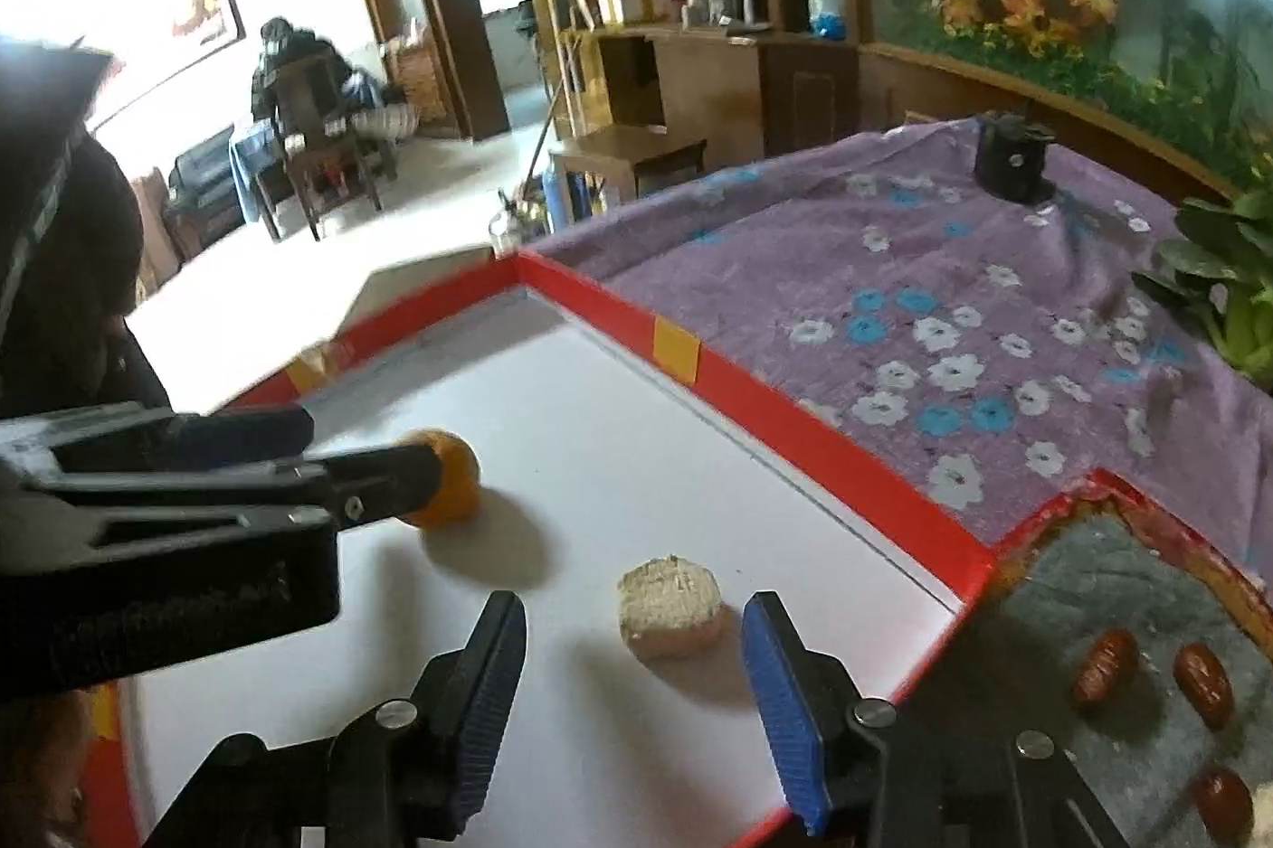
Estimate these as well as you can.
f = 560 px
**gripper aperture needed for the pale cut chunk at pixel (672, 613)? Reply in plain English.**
26 millimeters

